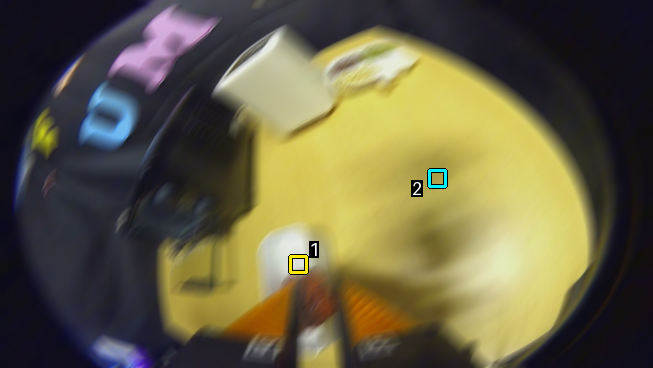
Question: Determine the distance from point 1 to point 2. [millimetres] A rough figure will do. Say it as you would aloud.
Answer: two hundred millimetres

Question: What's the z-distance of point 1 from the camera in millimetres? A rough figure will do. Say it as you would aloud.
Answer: two hundred twenty-seven millimetres

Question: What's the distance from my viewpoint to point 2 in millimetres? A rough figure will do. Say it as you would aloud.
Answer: two hundred millimetres

